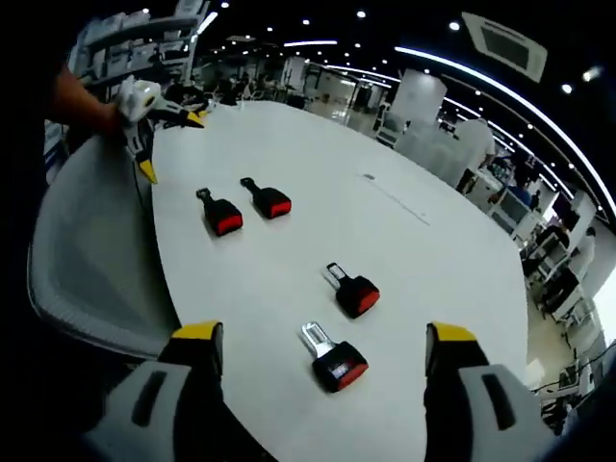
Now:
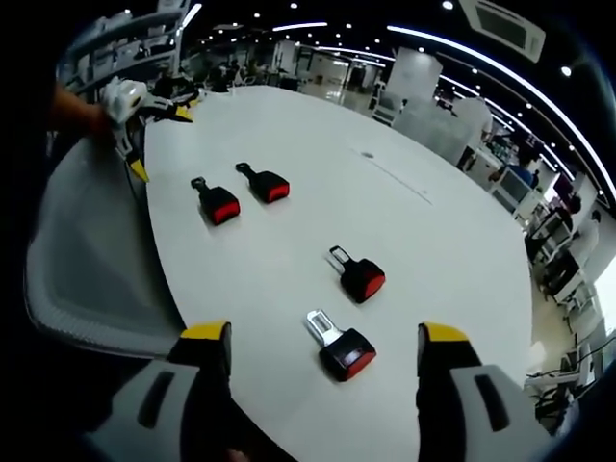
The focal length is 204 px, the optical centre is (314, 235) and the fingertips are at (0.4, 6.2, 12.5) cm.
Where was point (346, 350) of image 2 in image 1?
[338, 362]
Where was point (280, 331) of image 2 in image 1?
[275, 342]
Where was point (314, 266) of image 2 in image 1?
[310, 281]
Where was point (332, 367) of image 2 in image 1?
[324, 378]
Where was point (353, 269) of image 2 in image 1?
[349, 286]
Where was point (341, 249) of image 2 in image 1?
[337, 266]
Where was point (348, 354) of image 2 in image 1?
[341, 366]
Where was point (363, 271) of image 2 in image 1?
[358, 288]
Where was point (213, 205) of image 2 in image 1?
[217, 216]
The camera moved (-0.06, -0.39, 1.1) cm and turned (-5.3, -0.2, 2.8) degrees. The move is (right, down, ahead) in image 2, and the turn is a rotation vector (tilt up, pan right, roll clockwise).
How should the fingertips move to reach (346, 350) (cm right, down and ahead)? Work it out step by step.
Same point in image 1: (338, 362)
Lens distortion: too large to triangulate
Depth ≈ 18.3 cm
Right of the camera ≈ 3.2 cm
Down from the camera ≈ 11.8 cm
Offset = (right, down, depth) - fingertips = (3.2, 11.8, 18.3) - (0.4, 6.2, 12.5) = (2.8, 5.6, 5.8) cm
Between the fingers? no
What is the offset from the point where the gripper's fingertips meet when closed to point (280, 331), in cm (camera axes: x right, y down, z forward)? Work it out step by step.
Same point in image 1: (275, 342)
Lens distortion: too large to triangulate
Depth ≈ 20.7 cm
Right of the camera ≈ -3.8 cm
Down from the camera ≈ 10.7 cm
Offset = (right, down, depth) - fingertips = (-3.8, 10.7, 20.7) - (0.4, 6.2, 12.5) = (-4.2, 4.5, 8.2) cm
Between the fingers? no
